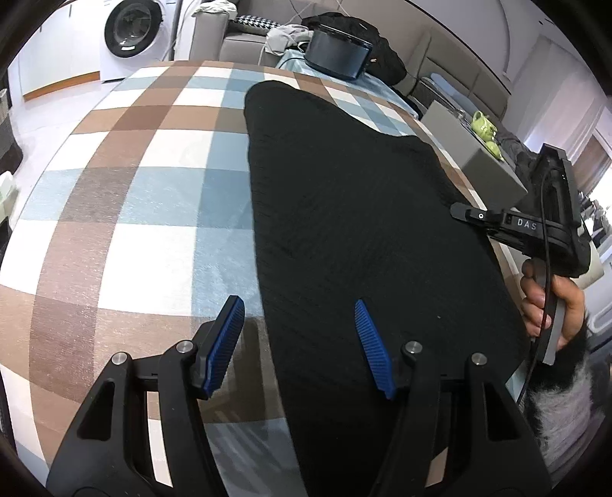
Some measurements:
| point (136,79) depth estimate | 27.7 centimeters |
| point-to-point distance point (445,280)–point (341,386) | 12.3 centimeters |
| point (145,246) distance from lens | 14.2 centimeters |
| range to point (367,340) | 9.2 centimeters |
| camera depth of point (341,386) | 10.7 centimeters |
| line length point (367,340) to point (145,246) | 15.0 centimeters |
